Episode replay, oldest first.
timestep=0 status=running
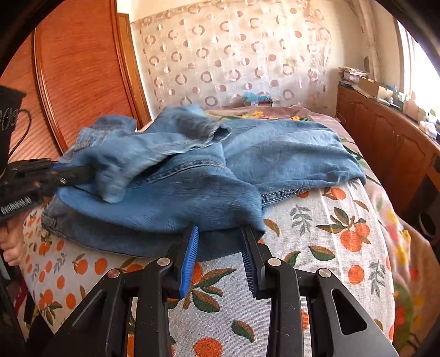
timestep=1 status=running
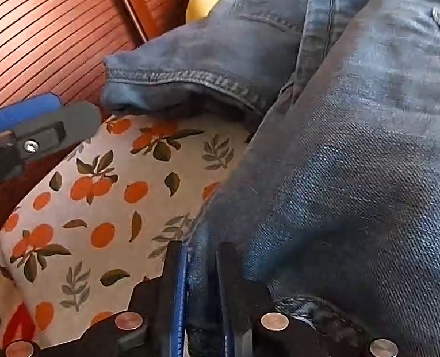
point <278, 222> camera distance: 4.7 inches
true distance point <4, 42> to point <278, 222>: 25.7 inches
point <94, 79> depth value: 28.7 inches
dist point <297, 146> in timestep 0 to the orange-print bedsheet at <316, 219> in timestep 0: 4.8 inches
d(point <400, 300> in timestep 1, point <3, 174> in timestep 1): 6.0 inches
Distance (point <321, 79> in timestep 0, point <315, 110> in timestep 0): 15.5 inches
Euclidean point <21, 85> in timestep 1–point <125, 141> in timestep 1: 17.9 inches
